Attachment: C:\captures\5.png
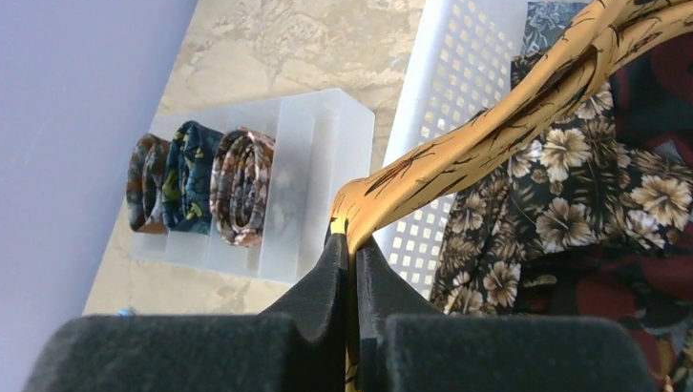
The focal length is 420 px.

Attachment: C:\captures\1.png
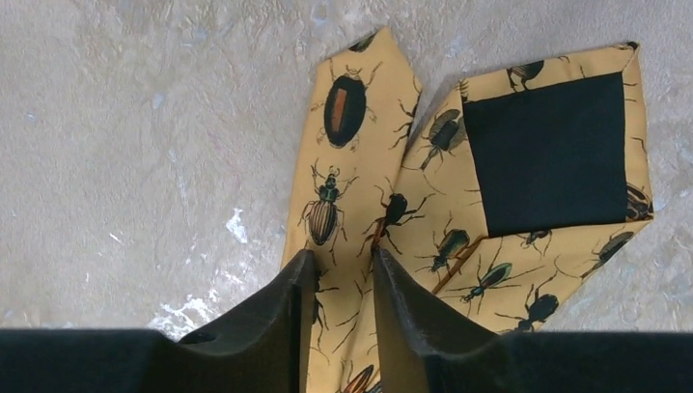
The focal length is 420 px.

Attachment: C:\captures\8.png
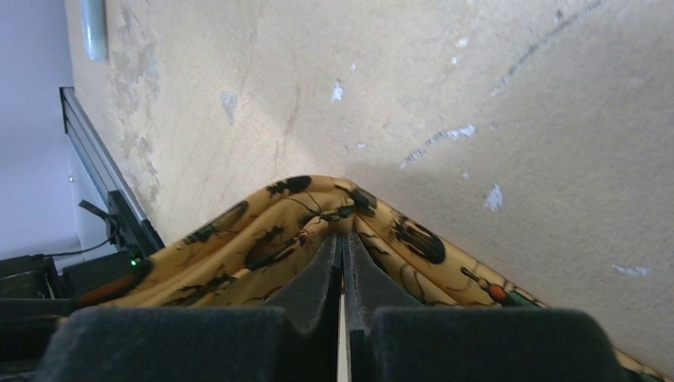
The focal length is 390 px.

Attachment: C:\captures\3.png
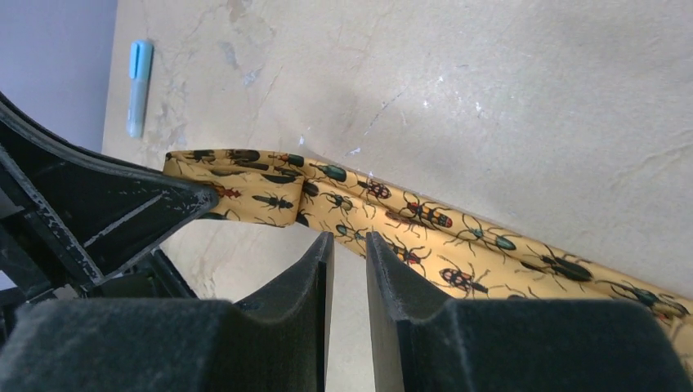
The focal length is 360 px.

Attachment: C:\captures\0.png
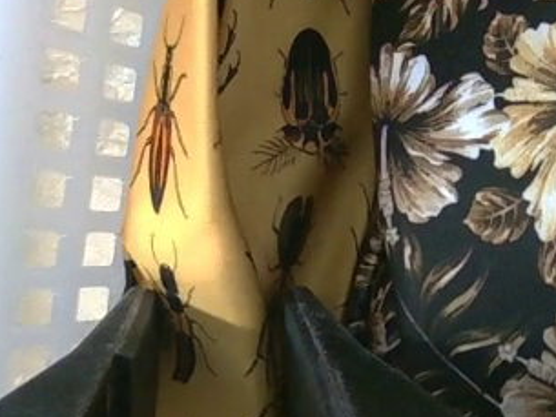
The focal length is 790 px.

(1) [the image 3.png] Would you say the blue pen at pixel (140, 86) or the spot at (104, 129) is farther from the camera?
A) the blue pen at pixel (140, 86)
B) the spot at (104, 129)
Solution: B
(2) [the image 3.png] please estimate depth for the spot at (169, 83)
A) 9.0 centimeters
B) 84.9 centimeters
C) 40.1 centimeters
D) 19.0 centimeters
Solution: C
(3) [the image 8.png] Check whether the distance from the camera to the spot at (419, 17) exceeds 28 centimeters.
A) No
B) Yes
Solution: A
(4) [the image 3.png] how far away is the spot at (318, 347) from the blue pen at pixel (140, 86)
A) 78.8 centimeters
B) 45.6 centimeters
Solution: B
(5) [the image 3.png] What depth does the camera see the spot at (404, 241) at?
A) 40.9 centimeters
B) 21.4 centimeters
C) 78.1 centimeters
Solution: B
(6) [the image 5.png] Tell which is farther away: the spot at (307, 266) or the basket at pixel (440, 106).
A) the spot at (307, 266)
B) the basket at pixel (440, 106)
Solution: A
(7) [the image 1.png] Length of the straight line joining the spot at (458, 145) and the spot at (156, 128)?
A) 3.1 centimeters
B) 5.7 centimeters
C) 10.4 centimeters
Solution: C
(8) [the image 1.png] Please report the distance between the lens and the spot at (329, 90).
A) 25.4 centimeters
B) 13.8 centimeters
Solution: B
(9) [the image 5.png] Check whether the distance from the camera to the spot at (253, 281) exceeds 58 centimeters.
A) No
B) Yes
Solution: A
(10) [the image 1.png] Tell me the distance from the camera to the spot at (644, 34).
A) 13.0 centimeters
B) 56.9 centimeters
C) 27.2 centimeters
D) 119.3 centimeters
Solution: A
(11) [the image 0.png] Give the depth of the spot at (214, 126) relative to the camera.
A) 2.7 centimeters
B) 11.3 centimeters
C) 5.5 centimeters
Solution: B
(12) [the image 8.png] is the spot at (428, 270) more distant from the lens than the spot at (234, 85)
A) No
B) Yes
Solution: A
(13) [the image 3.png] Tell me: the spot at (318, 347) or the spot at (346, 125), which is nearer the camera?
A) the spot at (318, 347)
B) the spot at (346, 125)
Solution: A
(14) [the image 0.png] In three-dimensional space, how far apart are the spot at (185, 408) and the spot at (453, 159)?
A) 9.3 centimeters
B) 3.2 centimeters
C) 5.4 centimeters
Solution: C
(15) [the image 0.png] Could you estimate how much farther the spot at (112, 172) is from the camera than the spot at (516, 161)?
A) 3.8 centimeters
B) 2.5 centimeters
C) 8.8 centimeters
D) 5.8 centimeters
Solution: A
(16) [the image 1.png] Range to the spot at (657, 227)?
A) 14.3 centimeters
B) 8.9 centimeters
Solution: A
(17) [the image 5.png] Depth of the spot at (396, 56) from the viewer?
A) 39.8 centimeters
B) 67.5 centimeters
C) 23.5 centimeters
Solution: A
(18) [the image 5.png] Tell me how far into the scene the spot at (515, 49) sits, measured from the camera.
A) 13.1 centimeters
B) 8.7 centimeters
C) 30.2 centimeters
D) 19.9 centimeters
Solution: C
